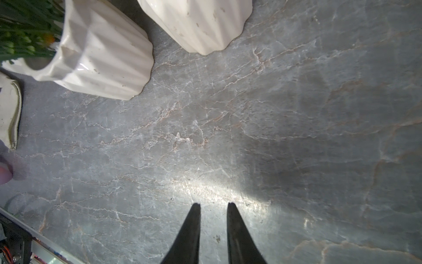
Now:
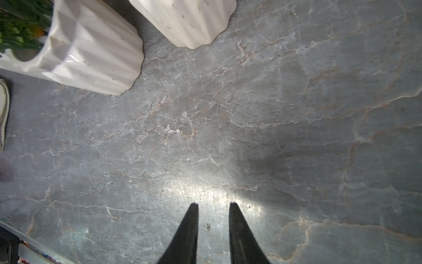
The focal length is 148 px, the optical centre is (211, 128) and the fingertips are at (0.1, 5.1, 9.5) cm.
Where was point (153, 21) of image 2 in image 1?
[166, 28]
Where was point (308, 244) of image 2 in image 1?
out of view
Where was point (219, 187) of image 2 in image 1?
[230, 199]
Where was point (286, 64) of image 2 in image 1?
[305, 74]
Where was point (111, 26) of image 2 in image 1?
[121, 32]
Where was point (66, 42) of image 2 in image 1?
[77, 51]
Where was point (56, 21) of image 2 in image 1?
[67, 30]
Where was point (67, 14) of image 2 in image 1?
[78, 22]
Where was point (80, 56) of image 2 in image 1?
[90, 64]
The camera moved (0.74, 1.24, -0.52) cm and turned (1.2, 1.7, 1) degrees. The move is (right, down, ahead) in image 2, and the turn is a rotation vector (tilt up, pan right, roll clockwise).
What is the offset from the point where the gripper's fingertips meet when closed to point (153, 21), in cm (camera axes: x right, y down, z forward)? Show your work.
Same point in image 1: (166, 28)
Lens distortion: small
With the camera's turn undone = (166, 28) rotated by (-1.2, -1.7, -1) degrees = (160, 32)
Parallax in y = 32 − 21 = 11 px
Pixels from centre = 32 − 128 = -96 px
Depth = (focal length × move down − pixels from centre × move ahead) / parallax = (148 × 1.24 − (-96) × (-0.52)) / 11 = (183.52 − 49.92) / 11 = 133.6 / 11 = 12.1 cm
Right of the camera ≈ -4.8 cm
Down from the camera ≈ -8.1 cm
From the fingertips = (right, down, depth) − fingertips = (-4.8, -8.1, 12.1) − (0.1, 5.1, 9.5) = (-4.9, -13.2, 2.6) cm
Between the fingers? no
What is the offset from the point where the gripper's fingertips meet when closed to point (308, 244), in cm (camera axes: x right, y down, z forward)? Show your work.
Same point in image 1: out of view, so can't triangulate
Depth by eye ≈ 12.5 cm
Right of the camera ≈ 8.1 cm
Down from the camera ≈ 9.1 cm
From the fingertips = (right, down, depth) − fingertips = (8.1, 9.1, 12.5) − (0.1, 5.1, 9.5) = (8.0, 4.0, 3.0) cm
Between the fingers? no
